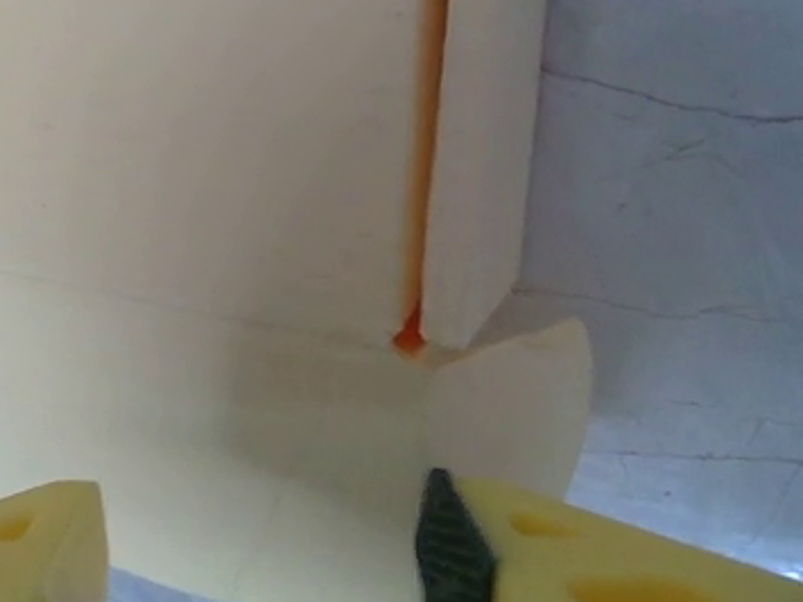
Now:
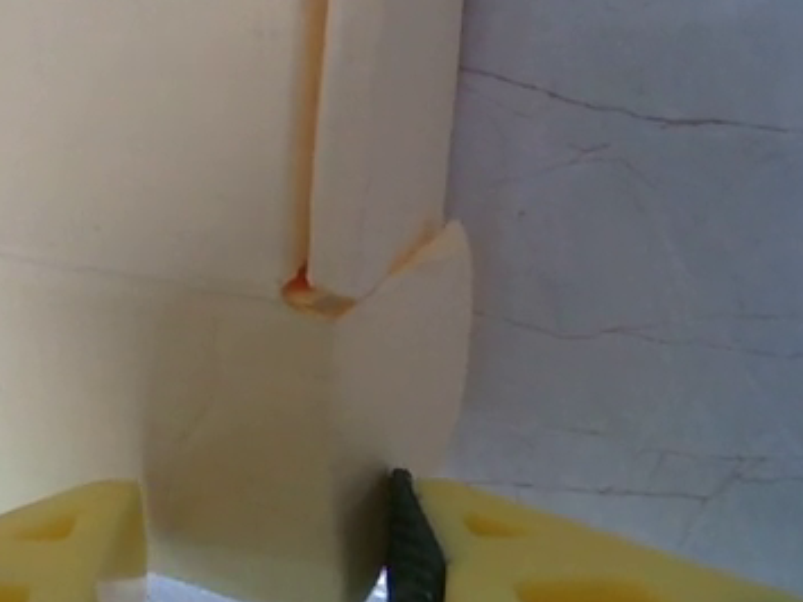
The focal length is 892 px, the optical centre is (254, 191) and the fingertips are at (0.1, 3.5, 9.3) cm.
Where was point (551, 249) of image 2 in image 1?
[650, 237]
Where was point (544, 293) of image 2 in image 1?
[644, 277]
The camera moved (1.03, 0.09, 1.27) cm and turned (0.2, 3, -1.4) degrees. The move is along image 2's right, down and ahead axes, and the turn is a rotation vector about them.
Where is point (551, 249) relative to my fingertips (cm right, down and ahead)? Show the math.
Match in image 1: (650, 237)
Lens distortion: small
With the camera's turn undone = (650, 237) rotated by (-0.2, -3, 1.4) degrees = (594, 248)
Shift in x = 594 − 551 = 43 px
Pixels from centre = 594 − 254 = 340 px
Depth = (focal length × move right − pixels from centre × move ahead) ÷ shift = (892 × 1.03 − 340 × 1.27) ÷ 43 = (918.76 − 431.8) ÷ 43 = 486.96 ÷ 43 = 11.3 cm
Right of the camera = (x − centre x) × depth ÷ focal length = (551 − 254) × 11.3 ÷ 892 = 3.8 cm
Down from the camera = (y − centre y) × depth ÷ focal length = (249 − 191) × 11.3 ÷ 892 = 0.7 cm
From the fingertips = (right, down, depth) − fingertips = (3.8, 0.7, 11.3) − (0.1, 3.5, 9.3) = (3.7, -2.8, 2.0) cm
Between the fingers? no
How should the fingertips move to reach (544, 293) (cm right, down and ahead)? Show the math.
Match in image 1: (644, 277)
Lens distortion: too large to triangulate
Depth by eye ≈ 10.6 cm
Right of the camera = (x − centre x) × depth ÷ focal length = (544 − 254) × 10.6 ÷ 892 = 3.4 cm
Down from the camera = (y − centre y) × depth ÷ focal length = (293 − 191) × 10.6 ÷ 892 = 1.2 cm
From the fingertips = (right, down, depth) − fingertips = (3.4, 1.2, 10.6) − (0.1, 3.5, 9.3) = (3.3, -2.3, 1.3) cm
Between the fingers? no
